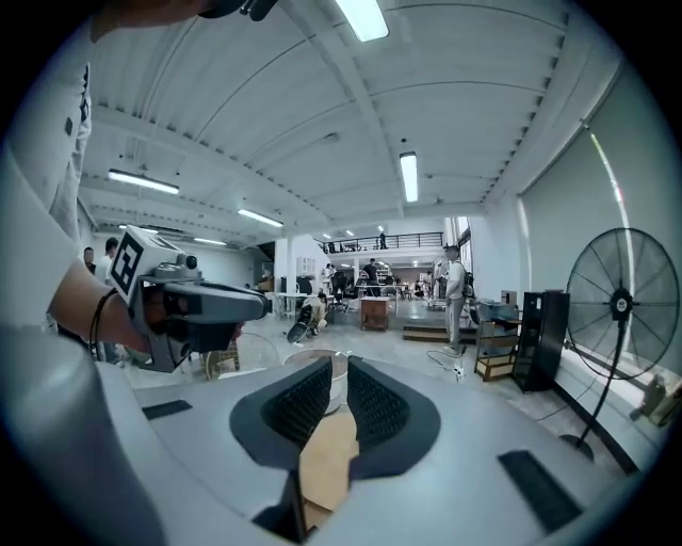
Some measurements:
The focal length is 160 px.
Input: Estimate how far from the lens point (313, 308) is.
a) 1399 cm b) 314 cm c) 663 cm
Output: b) 314 cm
Input: Report the depth value at point (372, 305).
a) 367 cm b) 644 cm c) 1981 cm d) 1130 cm
Output: a) 367 cm
Input: Seen from the camera, which is farther off, point (471, 324) or point (385, 148)?
a) point (471, 324) b) point (385, 148)
Output: a) point (471, 324)
Input: So how far away from us is point (394, 228) in this picture?
a) 1264 cm b) 597 cm
Output: b) 597 cm
Input: Depth reading at point (408, 233)?
a) 357 cm b) 581 cm
Output: b) 581 cm
